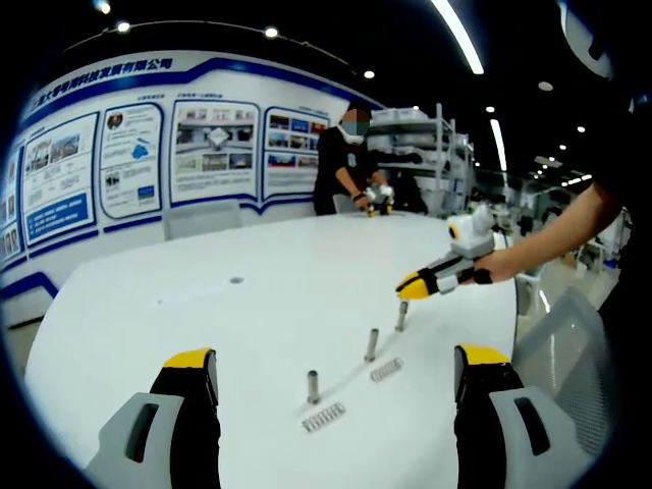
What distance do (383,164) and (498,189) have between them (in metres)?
3.666

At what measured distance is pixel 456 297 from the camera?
46.4cm

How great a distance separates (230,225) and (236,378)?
94.3 centimetres

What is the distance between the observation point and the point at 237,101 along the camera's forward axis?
5.585 feet

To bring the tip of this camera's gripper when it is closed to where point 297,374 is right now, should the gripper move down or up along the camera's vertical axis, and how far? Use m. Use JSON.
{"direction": "down", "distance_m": 0.115}

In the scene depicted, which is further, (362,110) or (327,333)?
(362,110)

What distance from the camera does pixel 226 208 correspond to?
1020mm

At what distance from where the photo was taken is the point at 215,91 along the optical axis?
4.899ft

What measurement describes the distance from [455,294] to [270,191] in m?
2.242

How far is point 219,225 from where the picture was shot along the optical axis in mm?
996

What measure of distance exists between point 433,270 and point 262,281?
0.394 m

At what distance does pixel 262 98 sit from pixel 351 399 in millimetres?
2608

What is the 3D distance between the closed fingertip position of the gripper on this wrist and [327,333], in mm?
252

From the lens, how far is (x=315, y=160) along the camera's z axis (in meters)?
2.622

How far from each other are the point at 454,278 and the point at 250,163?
2.268m

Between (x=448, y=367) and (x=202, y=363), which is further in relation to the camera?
(x=448, y=367)

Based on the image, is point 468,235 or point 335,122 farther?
point 335,122

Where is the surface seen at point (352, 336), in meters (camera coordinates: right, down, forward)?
(0.035, 0.148, 0.347)

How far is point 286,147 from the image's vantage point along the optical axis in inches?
90.05

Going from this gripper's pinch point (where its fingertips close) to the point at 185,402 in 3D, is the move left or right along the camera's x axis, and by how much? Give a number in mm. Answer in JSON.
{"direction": "left", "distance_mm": 56}

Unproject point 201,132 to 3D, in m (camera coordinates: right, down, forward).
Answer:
(-1.258, -1.119, 1.575)

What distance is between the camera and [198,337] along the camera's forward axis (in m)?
0.301

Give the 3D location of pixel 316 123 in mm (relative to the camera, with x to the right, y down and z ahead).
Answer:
(-206, -1625, 2456)

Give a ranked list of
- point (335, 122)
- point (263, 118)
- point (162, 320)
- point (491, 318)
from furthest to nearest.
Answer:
point (335, 122) > point (263, 118) > point (491, 318) > point (162, 320)

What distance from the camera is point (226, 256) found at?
0.672m

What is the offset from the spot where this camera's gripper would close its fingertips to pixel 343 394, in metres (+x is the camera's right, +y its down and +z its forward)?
(0.011, 0.128, 0.117)

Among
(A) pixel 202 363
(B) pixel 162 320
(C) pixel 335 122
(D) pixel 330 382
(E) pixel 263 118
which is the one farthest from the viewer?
(C) pixel 335 122
